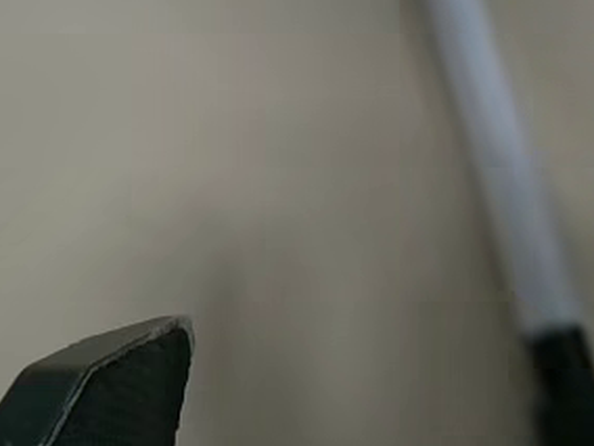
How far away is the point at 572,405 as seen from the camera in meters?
0.120

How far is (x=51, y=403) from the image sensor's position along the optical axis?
0.235 feet

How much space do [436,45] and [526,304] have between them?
0.173 ft

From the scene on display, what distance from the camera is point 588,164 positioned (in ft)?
0.459

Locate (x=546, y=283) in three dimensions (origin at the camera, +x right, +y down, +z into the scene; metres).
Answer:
(0.040, 0.010, 0.130)

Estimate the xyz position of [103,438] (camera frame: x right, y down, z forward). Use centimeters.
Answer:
(-1.7, 2.0, 7.6)

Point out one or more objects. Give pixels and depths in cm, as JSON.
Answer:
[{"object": "white marker", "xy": [536, 290], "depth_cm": 13.0}]

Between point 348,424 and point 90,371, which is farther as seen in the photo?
point 348,424

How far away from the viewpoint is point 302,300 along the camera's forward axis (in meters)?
0.137

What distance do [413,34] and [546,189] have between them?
1.53 inches

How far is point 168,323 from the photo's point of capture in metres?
0.098

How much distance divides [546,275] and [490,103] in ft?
0.103

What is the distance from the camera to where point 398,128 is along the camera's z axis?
0.148 m

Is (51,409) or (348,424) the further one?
(348,424)

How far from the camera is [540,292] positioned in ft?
0.425

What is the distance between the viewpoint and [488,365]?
0.130 metres
